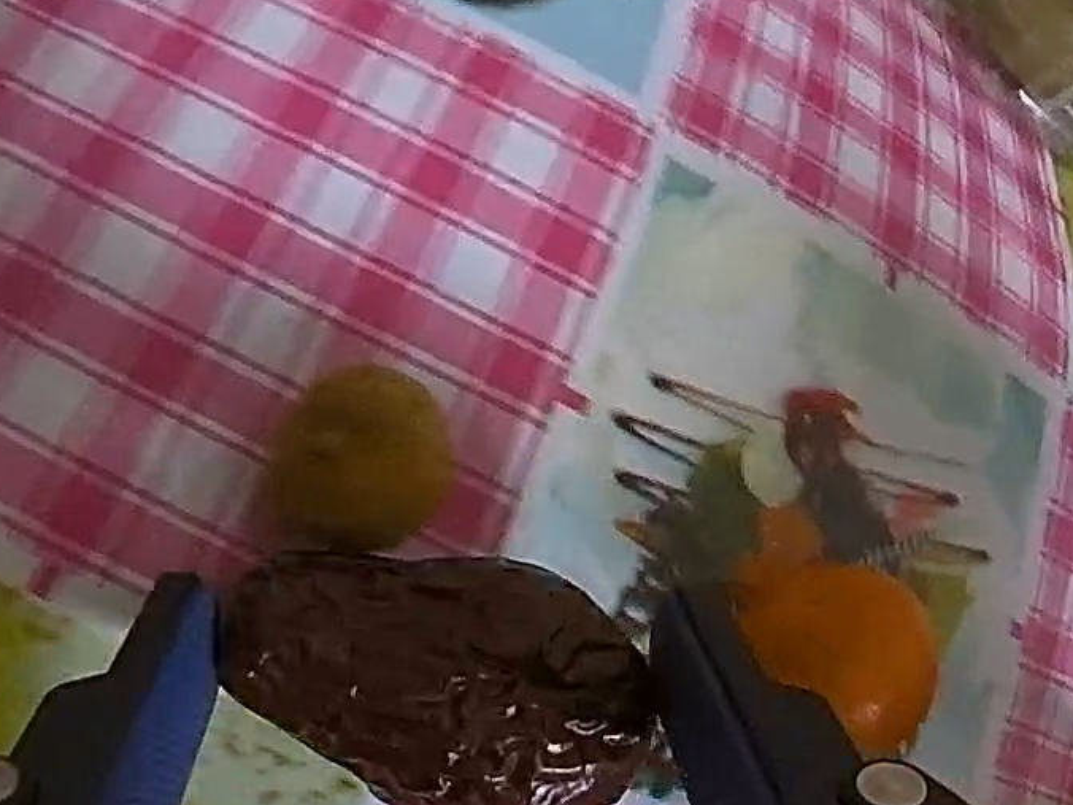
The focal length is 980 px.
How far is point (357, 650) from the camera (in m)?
0.108
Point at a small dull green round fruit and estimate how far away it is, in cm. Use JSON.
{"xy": [361, 453], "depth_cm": 12.9}
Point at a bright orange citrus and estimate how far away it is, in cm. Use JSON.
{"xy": [843, 639], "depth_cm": 13.2}
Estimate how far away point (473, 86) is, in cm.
18.1
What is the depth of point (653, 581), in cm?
15.8
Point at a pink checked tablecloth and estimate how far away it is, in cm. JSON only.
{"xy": [119, 173], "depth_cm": 15.5}
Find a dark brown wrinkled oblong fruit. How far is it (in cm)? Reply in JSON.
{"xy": [443, 694], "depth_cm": 10.4}
